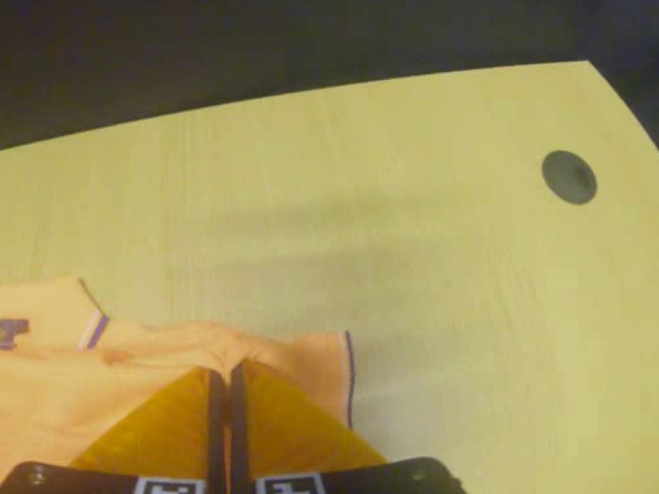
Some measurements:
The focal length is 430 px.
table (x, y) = 431,252
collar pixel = 12,311
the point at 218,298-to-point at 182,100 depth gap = 3.0 inches
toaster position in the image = Not in this picture
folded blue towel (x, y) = Not visible
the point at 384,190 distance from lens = 13.2 inches
